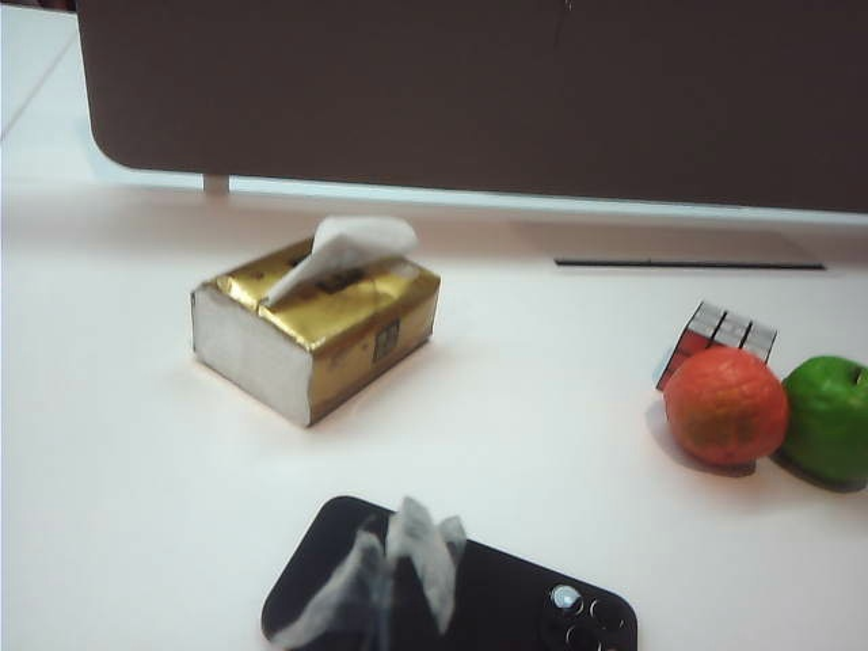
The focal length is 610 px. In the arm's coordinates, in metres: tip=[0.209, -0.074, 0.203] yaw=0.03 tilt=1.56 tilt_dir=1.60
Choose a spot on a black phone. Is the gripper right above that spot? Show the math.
Black phone: at (502, 602)
Going straight down, the gripper lands: below the image
Gap right in the image ≈ 0.060 m
Gap up in the image ≈ 0.120 m
Image right, in the arm's axes = (cos(yaw), sin(yaw)) = (cos(0.03), sin(0.03)) = (1.000, 0.030)
Image up, in the arm's axes = (-sin(yaw), cos(yaw)) = (-0.030, 1.000)
Move = gap right · image right + gap up · image up = 0.060 · (1.000, 0.030) + 0.120 · (-0.030, 1.000) = (0.056, 0.122) m
New position = tip + move = (0.209, -0.074) + (0.056, 0.122) = (0.265, 0.048) m
Distance to move = √(0.056² + 0.122²) = 0.134 m
Lined up (within 0.02 m)? 0.134 ≥ 0.02, so no
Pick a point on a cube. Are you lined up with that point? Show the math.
Cube: at (718, 339)
Going straight down, the gripper lands: below the image
Gap right in the image ≈ 0.215 m
Gap up in the image ≈ 0.309 m
Image right, in the arm's axes = (cos(yaw), sin(yaw)) = (cos(0.03), sin(0.03)) = (1.000, 0.030)
Image up, in the arm's axes = (-sin(yaw), cos(yaw)) = (-0.030, 1.000)
Move = gap right · image right + gap up · image up = 0.215 · (1.000, 0.030) + 0.309 · (-0.030, 1.000) = (0.206, 0.315) m
New position = tip + move = (0.209, -0.074) + (0.206, 0.315) = (0.415, 0.241) m
Distance to move = √(0.206² + 0.315²) = 0.376 m
Lined up (within 0.02 m)? 0.376 ≥ 0.02, so no
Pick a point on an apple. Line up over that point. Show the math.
Apple: at (827, 419)
Going straight down, the gripper lands: below the image
Gap right in the image ≈ 0.265 m
Gap up in the image ≈ 0.243 m
Image right, in the arm's axes = (cos(yaw), sin(yaw)) = (cos(0.03), sin(0.03)) = (1.000, 0.030)
Image up, in the arm's axes = (-sin(yaw), cos(yaw)) = (-0.030, 1.000)
Move = gap right · image right + gap up · image up = 0.265 · (1.000, 0.030) + 0.243 · (-0.030, 1.000) = (0.258, 0.251) m
New position = tip + move = (0.209, -0.074) + (0.258, 0.251) = (0.467, 0.177) m
Distance to move = √(0.258² + 0.251²) = 0.360 m
Lined up already (within 0.02 m)? 0.360 ≥ 0.02, so no
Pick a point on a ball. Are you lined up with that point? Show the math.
Ball: at (727, 406)
Going straight down, the gripper lands: below the image
Gap right in the image ≈ 0.196 m
Gap up in the image ≈ 0.236 m
Image right, in the arm's axes = (cos(yaw), sin(yaw)) = (cos(0.03), sin(0.03)) = (1.000, 0.030)
Image up, in the arm's axes = (-sin(yaw), cos(yaw)) = (-0.030, 1.000)
Move = gap right · image right + gap up · image up = 0.196 · (1.000, 0.030) + 0.236 · (-0.030, 1.000) = (0.189, 0.242) m
New position = tip + move = (0.209, -0.074) + (0.189, 0.242) = (0.398, 0.168) m
Distance to move = √(0.189² + 0.242²) = 0.307 m
Lined up (within 0.02 m)? 0.307 ≥ 0.02, so no
